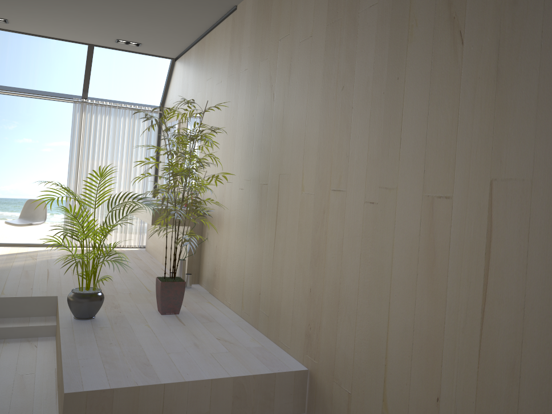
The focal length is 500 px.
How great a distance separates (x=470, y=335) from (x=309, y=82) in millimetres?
1920

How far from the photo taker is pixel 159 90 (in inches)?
675

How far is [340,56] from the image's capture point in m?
2.91

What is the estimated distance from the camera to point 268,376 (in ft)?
9.77

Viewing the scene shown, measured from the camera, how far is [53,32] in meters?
6.09

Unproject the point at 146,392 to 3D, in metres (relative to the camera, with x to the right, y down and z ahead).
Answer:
(-0.67, 0.96, 2.69)

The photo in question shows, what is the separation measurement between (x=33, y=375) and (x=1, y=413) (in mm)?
545

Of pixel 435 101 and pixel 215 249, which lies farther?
pixel 215 249

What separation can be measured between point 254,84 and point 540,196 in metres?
2.86

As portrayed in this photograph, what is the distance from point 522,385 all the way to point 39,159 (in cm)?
1693

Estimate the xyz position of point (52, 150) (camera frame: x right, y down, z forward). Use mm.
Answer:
(-7261, -1826, 16369)

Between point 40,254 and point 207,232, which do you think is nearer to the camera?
point 207,232

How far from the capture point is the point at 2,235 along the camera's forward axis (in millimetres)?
15995

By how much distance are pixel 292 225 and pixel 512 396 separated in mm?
1836

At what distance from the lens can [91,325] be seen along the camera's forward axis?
144 inches

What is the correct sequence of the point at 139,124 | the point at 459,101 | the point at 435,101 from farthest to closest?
the point at 139,124 → the point at 435,101 → the point at 459,101

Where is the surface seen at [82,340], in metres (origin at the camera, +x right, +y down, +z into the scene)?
(-1.25, 0.86, 3.33)

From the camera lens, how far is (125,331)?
3.58 m

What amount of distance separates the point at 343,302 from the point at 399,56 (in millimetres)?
1324

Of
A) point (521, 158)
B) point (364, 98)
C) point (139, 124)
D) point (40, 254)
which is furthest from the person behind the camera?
point (139, 124)

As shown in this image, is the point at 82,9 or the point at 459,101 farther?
the point at 82,9

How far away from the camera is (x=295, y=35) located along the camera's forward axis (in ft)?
11.4

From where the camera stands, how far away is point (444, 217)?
2093 millimetres
